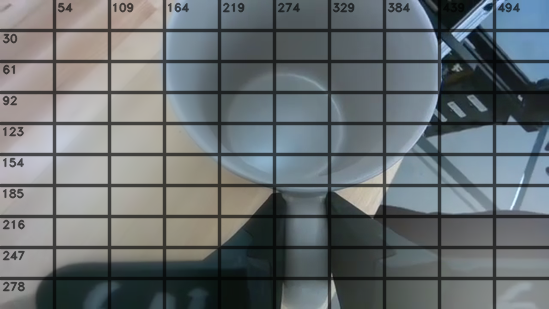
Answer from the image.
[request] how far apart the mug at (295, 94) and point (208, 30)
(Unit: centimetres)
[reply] 5.3 cm.
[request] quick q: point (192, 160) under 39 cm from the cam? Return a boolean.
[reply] True
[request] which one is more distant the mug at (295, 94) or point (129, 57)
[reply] Point (129, 57).
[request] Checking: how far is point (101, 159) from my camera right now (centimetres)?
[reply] 16.1 cm.
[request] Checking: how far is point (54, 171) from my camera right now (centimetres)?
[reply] 15.2 cm.
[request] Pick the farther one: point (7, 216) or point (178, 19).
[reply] Point (7, 216).
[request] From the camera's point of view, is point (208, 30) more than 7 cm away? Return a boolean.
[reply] True
